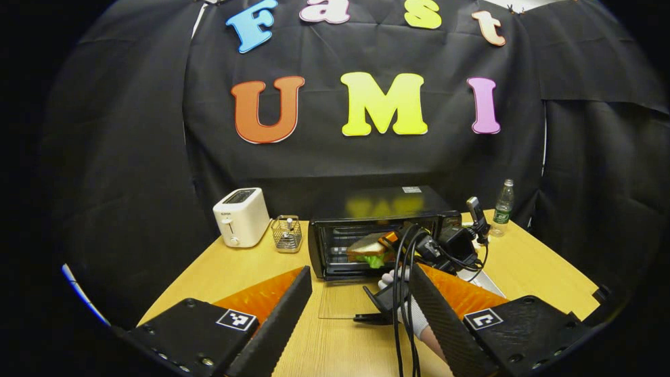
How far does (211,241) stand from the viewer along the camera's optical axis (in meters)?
0.876

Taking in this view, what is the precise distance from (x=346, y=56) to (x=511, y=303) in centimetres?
89.3

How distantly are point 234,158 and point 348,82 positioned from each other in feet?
1.800

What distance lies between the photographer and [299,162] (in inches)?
30.72

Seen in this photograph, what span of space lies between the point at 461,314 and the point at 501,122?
0.964 m

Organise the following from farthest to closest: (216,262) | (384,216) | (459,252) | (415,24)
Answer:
1. (415,24)
2. (216,262)
3. (384,216)
4. (459,252)

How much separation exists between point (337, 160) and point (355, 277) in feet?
1.554

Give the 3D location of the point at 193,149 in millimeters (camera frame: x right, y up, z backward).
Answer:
(-614, 177, -771)

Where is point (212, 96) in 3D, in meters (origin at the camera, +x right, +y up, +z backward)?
(-0.526, 0.414, -0.714)

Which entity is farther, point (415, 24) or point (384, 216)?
point (415, 24)

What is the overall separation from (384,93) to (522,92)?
676mm

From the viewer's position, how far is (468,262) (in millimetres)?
252

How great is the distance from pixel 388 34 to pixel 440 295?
962mm

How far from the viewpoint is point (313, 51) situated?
678mm

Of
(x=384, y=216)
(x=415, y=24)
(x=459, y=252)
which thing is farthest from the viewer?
(x=415, y=24)

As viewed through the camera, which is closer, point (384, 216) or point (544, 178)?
point (384, 216)

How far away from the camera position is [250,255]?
56.2cm

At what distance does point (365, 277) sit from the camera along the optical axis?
446mm

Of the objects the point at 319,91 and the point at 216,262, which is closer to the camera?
the point at 216,262

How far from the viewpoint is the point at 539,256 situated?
14.85 inches

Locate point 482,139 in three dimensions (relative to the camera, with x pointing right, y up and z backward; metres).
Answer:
(0.592, 0.221, -0.707)

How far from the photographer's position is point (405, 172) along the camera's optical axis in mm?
761

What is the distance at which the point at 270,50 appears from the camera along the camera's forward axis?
26.47 inches
